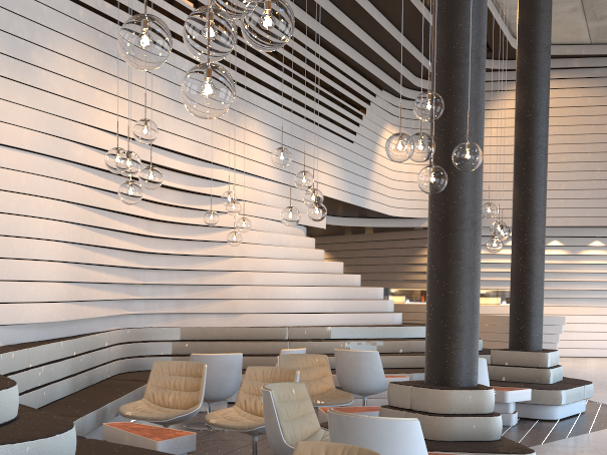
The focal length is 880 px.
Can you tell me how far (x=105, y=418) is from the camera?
7.45 metres

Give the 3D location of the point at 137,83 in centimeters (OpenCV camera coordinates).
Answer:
(-166, -144, 898)

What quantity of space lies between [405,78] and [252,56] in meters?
6.39

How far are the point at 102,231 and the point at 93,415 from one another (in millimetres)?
2237

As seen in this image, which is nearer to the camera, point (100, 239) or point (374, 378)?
point (100, 239)

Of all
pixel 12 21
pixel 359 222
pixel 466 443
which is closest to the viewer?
pixel 466 443

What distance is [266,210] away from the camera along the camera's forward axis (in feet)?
39.4

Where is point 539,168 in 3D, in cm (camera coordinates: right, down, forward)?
(268, -65, 1062)

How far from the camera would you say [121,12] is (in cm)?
873

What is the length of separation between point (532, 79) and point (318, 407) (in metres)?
4.87

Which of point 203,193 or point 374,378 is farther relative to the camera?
point 203,193

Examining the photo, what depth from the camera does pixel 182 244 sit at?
10632mm

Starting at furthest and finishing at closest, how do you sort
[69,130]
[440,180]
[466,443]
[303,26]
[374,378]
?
[303,26] → [374,378] → [69,130] → [466,443] → [440,180]

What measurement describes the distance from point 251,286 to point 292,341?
884mm

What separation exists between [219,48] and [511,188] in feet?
53.5

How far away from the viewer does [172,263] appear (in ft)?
34.8

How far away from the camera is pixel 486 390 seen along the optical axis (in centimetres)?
621

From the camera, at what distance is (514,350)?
34.3 ft

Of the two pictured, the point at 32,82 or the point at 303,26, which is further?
the point at 303,26

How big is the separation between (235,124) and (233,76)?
1.89ft

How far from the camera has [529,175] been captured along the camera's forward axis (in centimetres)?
1061

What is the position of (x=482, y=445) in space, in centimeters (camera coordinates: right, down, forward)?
(120, 147, 598)

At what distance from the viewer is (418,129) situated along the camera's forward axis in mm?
18663
